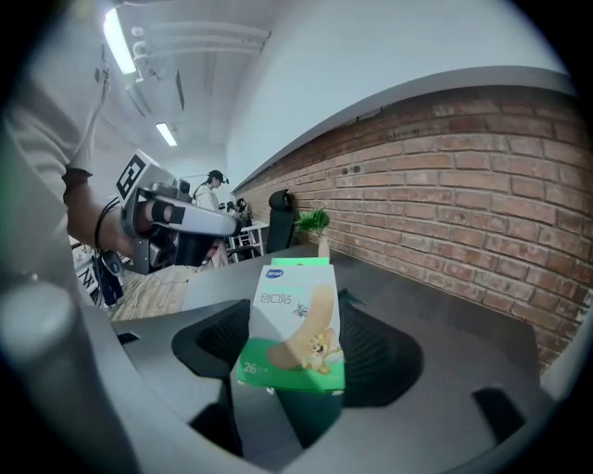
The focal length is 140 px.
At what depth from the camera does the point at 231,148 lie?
263.9 centimetres

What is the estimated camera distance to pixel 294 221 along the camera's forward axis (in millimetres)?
998

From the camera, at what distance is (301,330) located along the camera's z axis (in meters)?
0.086

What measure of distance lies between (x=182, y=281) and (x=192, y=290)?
2.088 m

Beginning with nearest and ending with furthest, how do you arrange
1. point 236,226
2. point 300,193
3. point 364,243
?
point 236,226
point 364,243
point 300,193

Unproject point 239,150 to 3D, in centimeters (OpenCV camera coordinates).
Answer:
(-95.5, -139.2, 199.9)

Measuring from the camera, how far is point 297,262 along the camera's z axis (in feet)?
0.389

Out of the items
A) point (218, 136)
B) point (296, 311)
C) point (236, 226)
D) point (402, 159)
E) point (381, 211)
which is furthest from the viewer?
point (218, 136)

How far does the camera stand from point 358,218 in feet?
2.152

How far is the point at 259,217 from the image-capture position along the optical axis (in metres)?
2.133

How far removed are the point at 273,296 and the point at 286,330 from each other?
2.6cm

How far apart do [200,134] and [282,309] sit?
4.713 metres

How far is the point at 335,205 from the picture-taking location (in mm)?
765

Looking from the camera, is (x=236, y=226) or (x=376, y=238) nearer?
(x=236, y=226)

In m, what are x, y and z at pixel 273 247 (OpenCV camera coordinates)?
(-0.212, 0.111, 1.223)

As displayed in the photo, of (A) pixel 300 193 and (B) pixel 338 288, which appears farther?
(A) pixel 300 193

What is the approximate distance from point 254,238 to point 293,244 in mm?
744

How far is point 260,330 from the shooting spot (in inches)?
3.39

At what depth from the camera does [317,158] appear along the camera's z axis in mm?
801

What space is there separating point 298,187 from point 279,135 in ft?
1.336

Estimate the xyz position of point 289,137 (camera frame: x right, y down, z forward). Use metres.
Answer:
(-0.051, -0.609, 0.769)

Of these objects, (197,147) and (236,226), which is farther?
(197,147)

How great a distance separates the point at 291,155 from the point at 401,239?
97.3 centimetres
